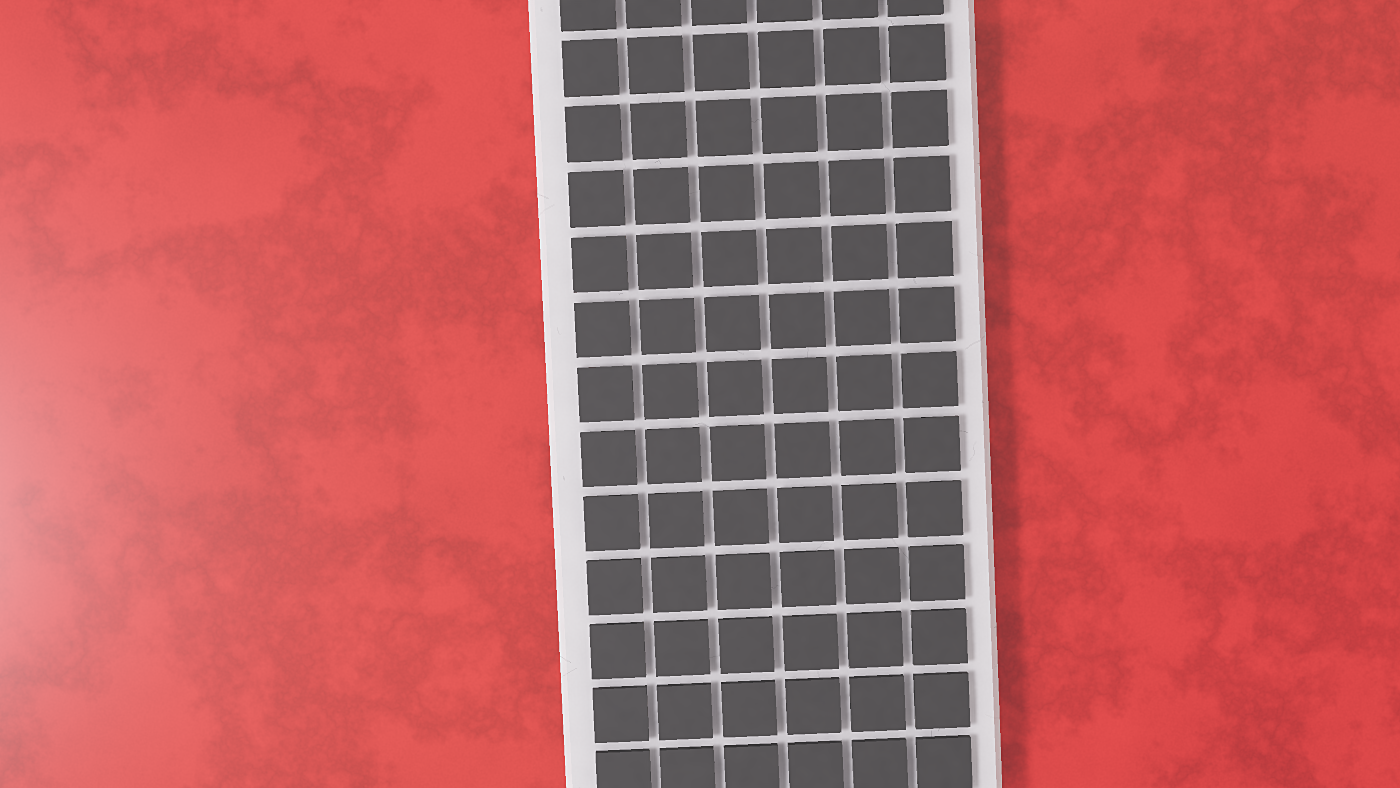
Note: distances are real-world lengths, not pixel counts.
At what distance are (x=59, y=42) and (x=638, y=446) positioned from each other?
0.695 ft

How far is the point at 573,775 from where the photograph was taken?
52.7cm

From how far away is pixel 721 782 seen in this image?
1.728ft

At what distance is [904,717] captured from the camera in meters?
0.523

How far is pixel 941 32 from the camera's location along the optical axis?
1.682 feet

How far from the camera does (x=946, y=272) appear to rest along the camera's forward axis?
20.32 inches

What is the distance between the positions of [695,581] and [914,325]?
0.099 m

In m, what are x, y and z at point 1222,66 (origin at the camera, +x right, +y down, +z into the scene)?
(0.156, -0.098, 0.530)

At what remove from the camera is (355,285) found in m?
0.534

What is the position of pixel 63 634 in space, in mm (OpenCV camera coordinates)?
(-194, 73, 539)

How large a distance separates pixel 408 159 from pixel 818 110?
12.4 centimetres

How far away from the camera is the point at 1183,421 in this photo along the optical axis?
1.755ft

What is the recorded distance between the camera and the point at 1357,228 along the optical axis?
1.745 ft

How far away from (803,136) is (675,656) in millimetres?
157

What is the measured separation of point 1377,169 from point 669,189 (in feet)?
0.698

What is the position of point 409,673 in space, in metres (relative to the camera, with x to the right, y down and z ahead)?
(-0.088, 0.085, 0.540)

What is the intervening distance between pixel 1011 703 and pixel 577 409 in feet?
0.524

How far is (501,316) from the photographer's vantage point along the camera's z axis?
0.534m
